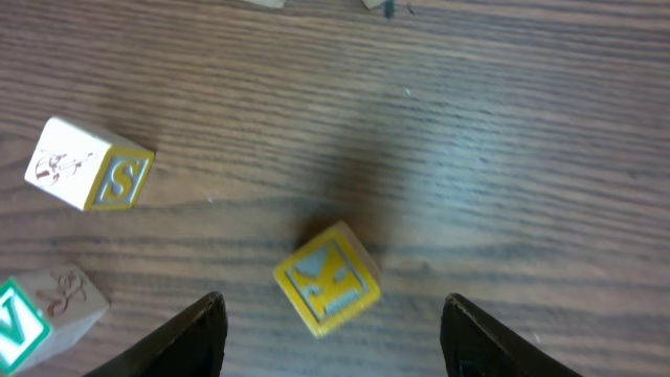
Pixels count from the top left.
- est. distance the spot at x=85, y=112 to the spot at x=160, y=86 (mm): 43
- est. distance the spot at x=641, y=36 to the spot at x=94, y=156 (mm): 226
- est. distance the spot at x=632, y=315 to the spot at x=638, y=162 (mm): 61
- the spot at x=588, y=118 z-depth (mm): 138
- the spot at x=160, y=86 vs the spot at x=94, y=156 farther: spot at x=160, y=86
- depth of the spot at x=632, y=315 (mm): 135
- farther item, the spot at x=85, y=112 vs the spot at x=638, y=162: spot at x=85, y=112
